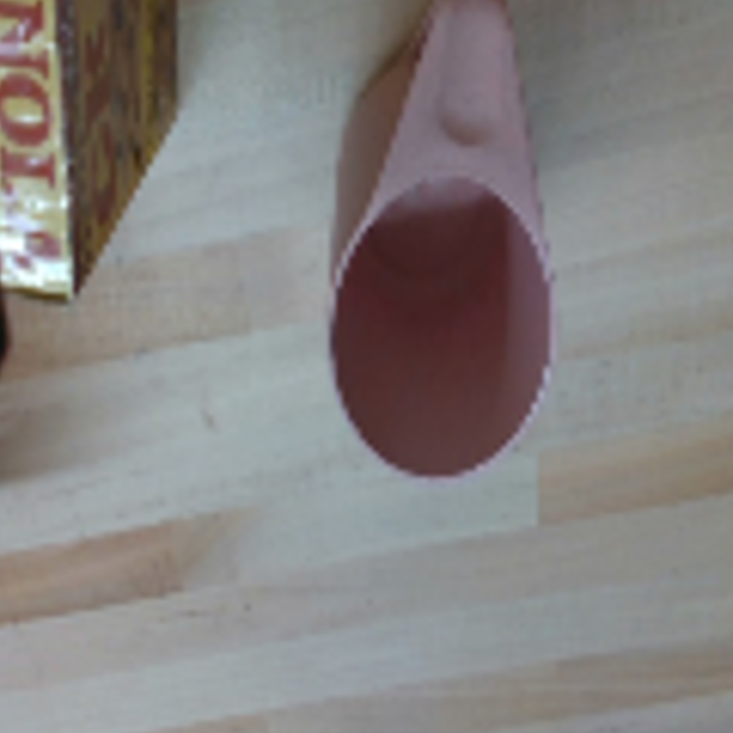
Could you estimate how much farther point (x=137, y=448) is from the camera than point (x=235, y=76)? 6.6 centimeters
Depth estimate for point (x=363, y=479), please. 40.2 centimeters
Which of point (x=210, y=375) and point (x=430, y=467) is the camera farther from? point (x=210, y=375)
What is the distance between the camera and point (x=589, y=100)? 33.5 centimeters
